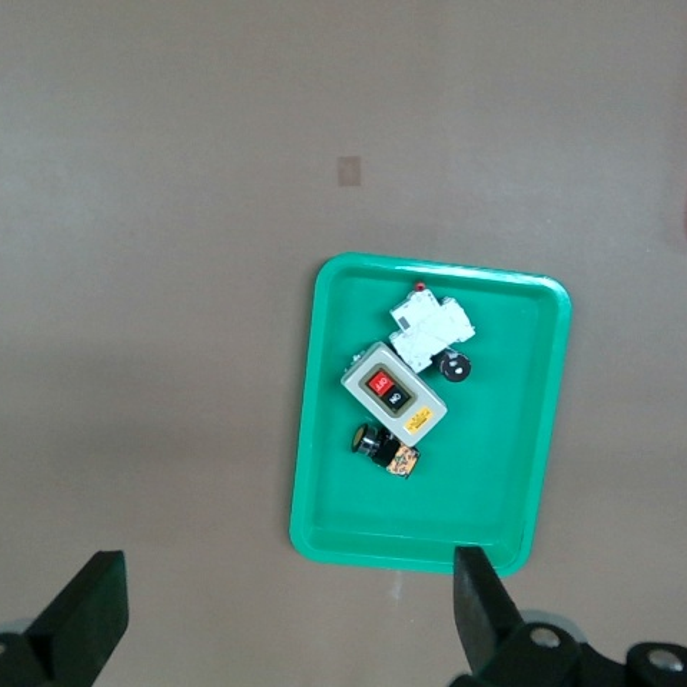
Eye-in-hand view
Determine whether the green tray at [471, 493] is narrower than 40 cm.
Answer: Yes.
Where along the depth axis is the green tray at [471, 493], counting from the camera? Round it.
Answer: It's roughly 62 cm from the lens.
